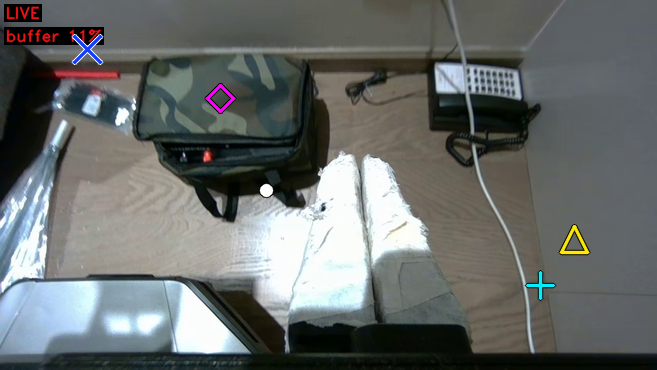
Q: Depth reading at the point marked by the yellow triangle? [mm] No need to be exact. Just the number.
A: 601
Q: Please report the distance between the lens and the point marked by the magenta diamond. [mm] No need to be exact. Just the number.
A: 626
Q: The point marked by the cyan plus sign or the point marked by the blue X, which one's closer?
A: point marked by the cyan plus sign
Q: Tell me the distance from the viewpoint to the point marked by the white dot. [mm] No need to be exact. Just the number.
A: 756
